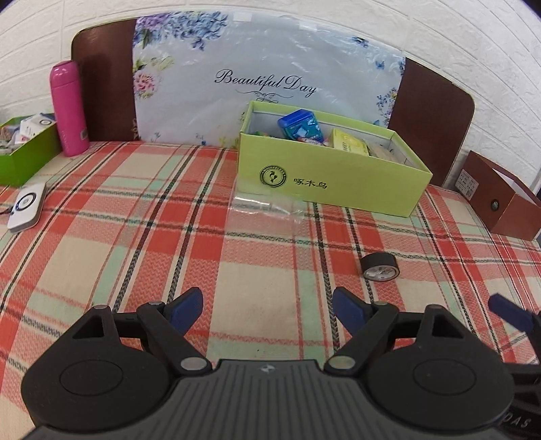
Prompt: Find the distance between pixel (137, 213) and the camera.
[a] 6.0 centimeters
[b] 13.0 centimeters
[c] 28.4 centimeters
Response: c

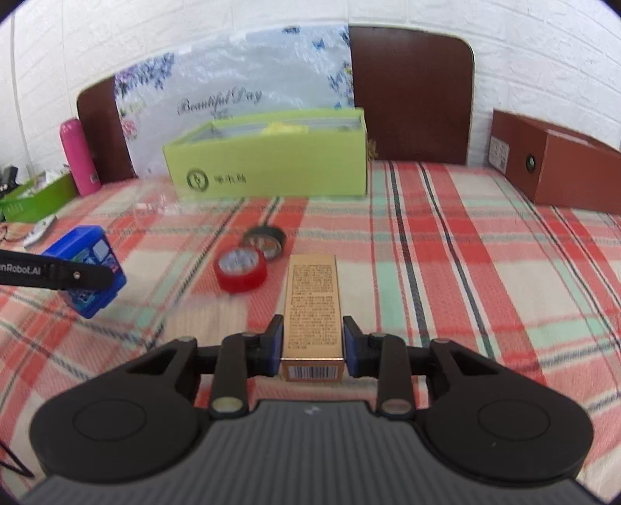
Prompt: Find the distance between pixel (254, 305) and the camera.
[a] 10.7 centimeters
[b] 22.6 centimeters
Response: b

